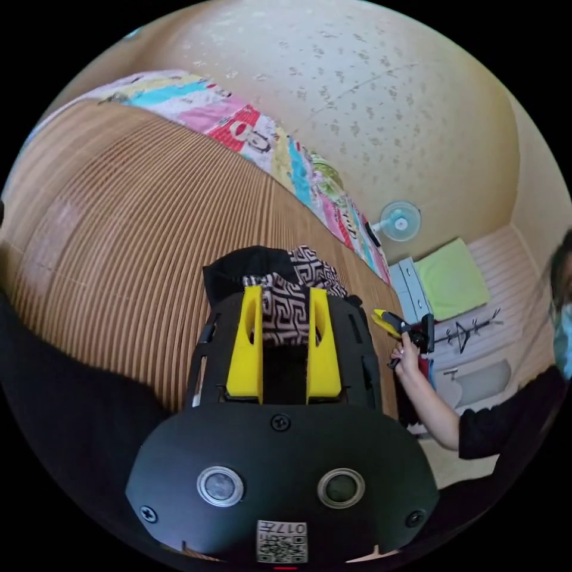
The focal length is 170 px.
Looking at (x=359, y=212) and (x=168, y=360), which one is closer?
(x=168, y=360)

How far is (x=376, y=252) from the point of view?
1159 millimetres

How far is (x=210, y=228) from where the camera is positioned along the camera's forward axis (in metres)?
0.223

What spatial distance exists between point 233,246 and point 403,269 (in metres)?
2.378

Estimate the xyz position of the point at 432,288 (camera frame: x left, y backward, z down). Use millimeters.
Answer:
(-1900, -1722, -56)

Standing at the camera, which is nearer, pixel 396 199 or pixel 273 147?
pixel 273 147

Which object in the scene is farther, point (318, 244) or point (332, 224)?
point (332, 224)

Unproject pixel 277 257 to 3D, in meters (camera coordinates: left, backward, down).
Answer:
(0.018, -0.292, -0.062)

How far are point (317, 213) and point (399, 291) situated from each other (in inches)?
75.47

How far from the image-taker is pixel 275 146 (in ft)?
1.803

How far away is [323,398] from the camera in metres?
0.062

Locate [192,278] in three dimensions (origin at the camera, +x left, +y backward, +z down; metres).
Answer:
(0.115, -0.184, -0.017)

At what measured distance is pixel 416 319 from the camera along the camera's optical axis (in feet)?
5.445

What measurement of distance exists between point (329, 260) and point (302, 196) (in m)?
0.252

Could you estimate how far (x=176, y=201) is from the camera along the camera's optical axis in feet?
0.634

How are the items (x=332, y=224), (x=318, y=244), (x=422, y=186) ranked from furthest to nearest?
(x=422, y=186) > (x=332, y=224) > (x=318, y=244)

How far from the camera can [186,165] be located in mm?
221

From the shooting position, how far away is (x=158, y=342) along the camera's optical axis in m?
0.136

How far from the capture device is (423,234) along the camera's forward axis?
5.264 feet

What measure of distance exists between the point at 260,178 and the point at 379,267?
97.3cm

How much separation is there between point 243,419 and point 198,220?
251 mm

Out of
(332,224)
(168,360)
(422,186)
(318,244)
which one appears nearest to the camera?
(168,360)

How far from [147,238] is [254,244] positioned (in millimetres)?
169
